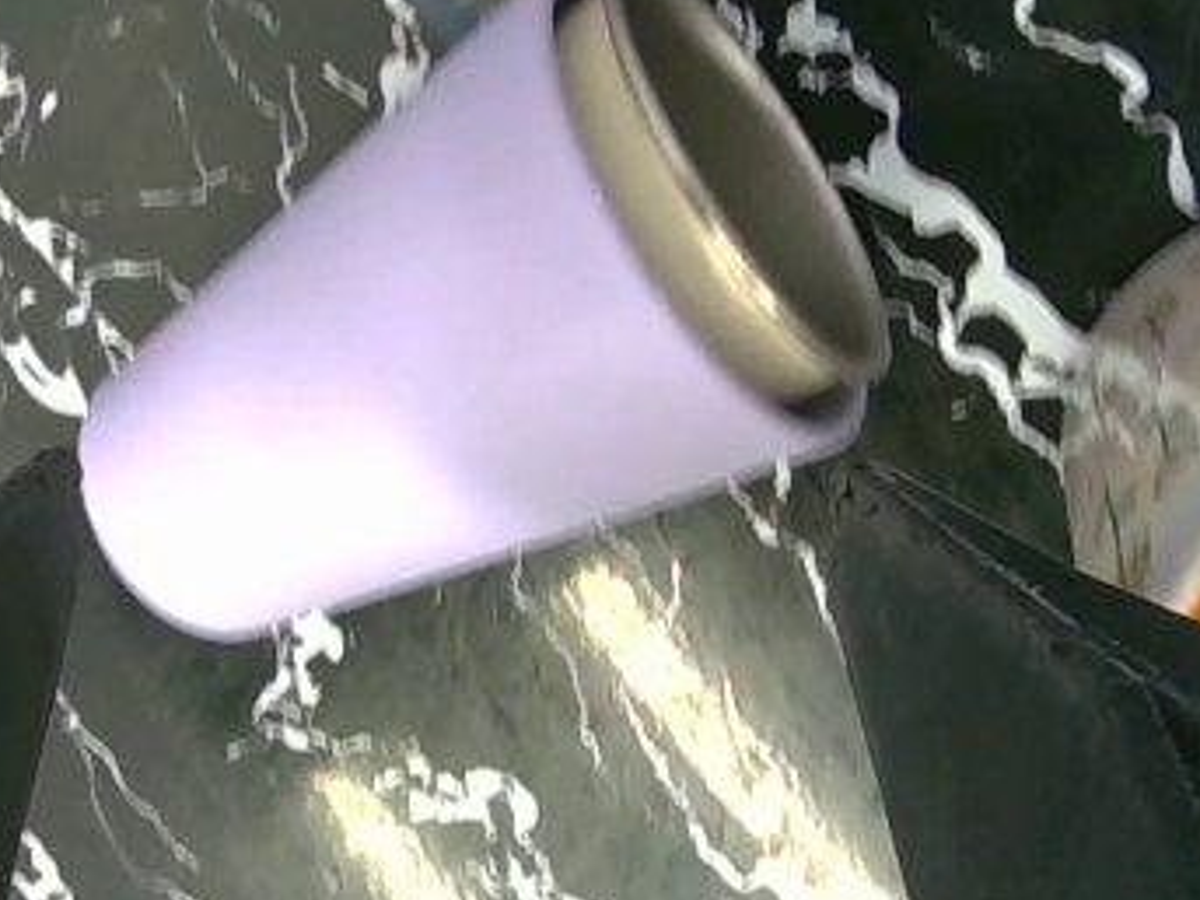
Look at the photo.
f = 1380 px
Determine the physical width of the lavender tumbler near (449, 320). Report lengths in cm.
7.4
I'm curious how long the lavender tumbler near (449, 320) is. Report lengths in cm.
14.2
How far from the camera would you say the lavender tumbler near (449, 320) is? Report lengths in cm.
20.0
